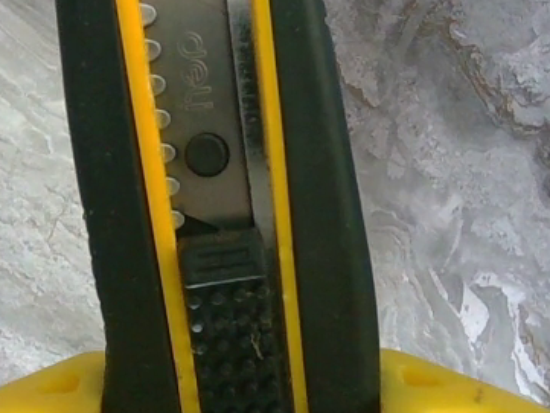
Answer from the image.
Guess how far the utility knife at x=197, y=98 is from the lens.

approx. 78 millimetres

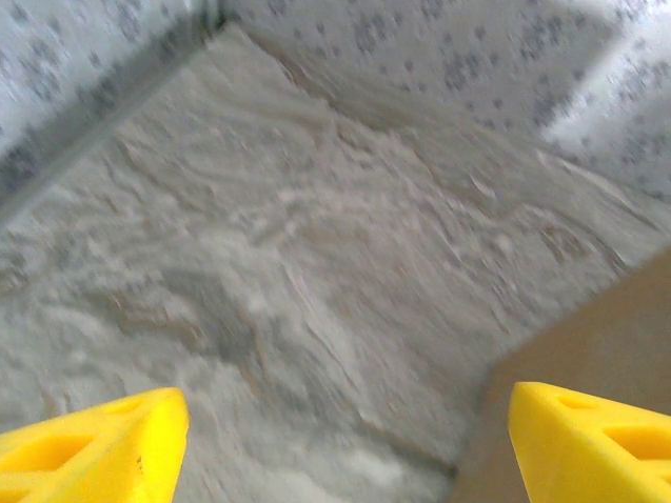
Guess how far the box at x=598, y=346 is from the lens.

approx. 193 millimetres

